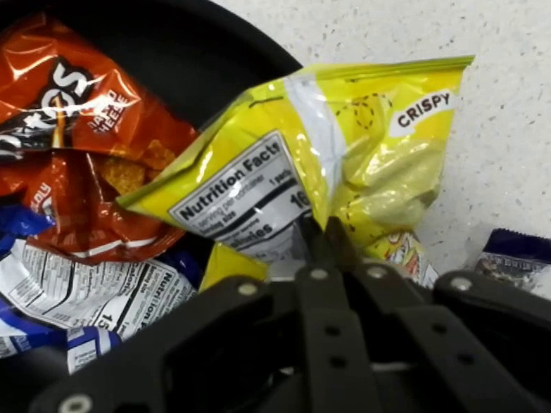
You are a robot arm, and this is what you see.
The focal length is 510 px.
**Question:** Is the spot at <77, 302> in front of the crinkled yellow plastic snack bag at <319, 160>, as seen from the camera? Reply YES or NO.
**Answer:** NO

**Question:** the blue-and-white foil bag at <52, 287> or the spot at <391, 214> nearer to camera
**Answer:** the spot at <391, 214>

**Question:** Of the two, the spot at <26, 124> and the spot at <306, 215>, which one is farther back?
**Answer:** the spot at <26, 124>

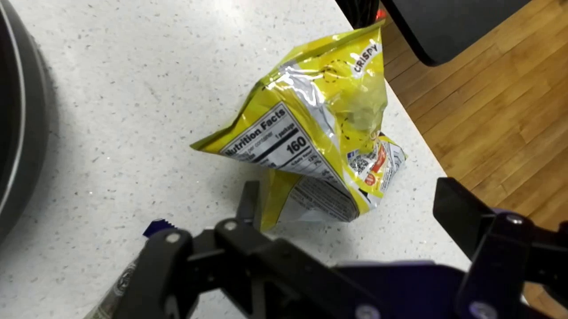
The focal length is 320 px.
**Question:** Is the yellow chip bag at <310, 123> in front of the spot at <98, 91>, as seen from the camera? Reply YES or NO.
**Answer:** YES

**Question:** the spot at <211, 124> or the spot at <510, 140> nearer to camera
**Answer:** the spot at <211, 124>

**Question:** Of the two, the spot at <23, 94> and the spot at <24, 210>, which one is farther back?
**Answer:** the spot at <24, 210>

